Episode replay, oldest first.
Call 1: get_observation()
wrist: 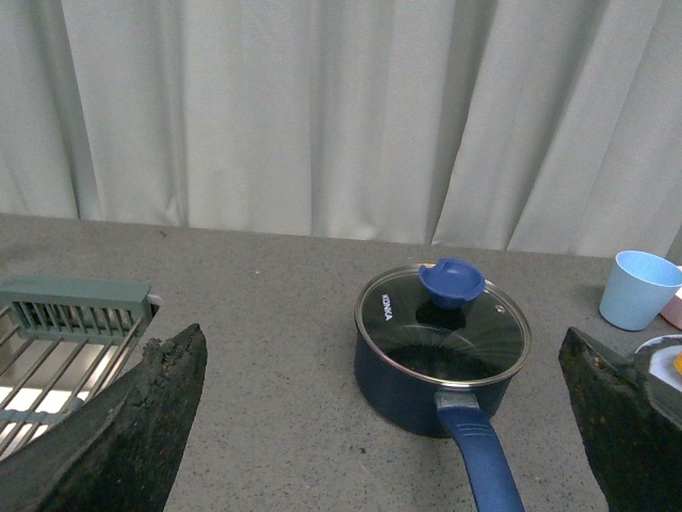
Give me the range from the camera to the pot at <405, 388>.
about 368 mm
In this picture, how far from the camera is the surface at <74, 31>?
about 538 mm
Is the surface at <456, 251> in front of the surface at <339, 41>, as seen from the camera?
no
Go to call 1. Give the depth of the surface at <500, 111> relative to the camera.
about 570 mm
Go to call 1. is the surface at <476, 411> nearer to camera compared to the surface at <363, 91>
yes
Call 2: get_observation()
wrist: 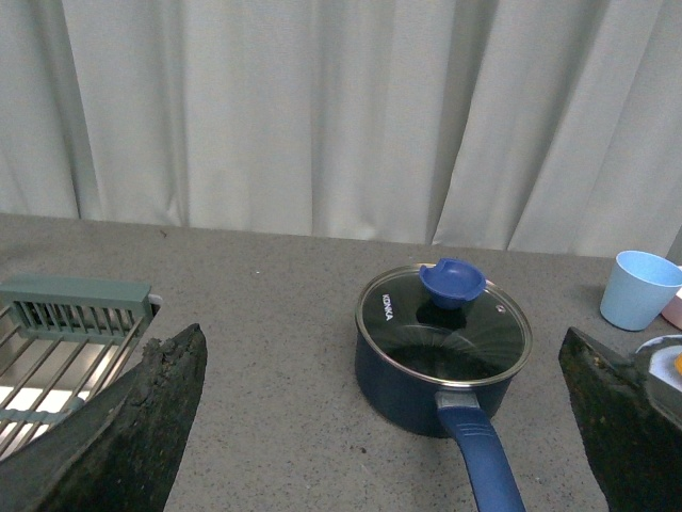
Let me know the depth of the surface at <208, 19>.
about 534 mm
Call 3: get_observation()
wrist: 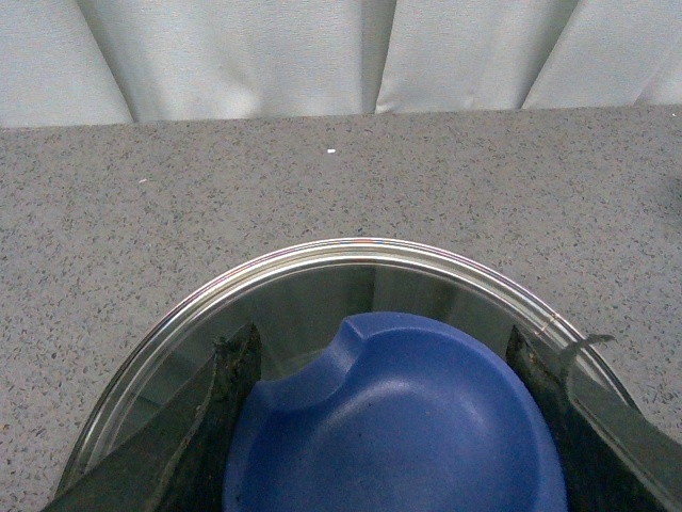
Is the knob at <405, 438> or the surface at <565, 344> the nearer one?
the knob at <405, 438>
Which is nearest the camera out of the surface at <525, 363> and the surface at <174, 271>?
the surface at <525, 363>
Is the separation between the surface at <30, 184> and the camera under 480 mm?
yes
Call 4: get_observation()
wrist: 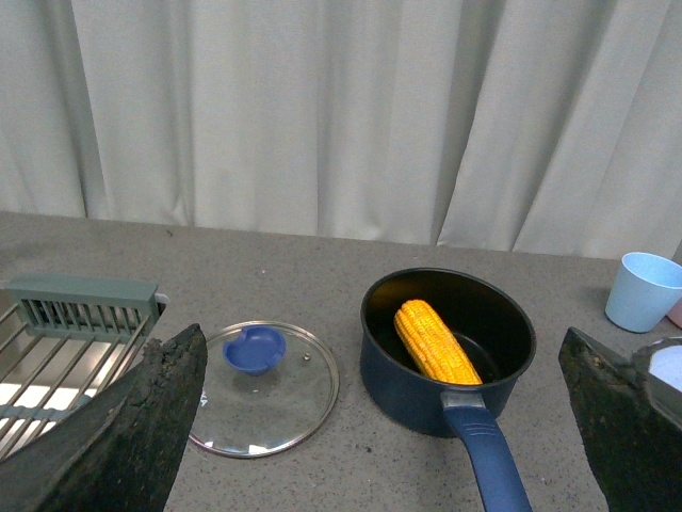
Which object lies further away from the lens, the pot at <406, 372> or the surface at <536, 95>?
the surface at <536, 95>
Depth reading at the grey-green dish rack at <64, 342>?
about 571 mm
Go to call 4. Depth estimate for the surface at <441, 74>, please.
about 549 mm
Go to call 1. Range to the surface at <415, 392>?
about 366 mm
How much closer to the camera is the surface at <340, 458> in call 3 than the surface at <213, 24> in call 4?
461 mm
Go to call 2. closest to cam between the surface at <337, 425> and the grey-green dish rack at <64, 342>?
the surface at <337, 425>
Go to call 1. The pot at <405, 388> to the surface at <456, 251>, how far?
about 374 mm
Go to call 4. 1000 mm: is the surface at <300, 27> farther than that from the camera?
no
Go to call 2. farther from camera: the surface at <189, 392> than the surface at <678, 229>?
no
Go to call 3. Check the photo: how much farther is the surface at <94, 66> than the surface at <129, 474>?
about 235 mm
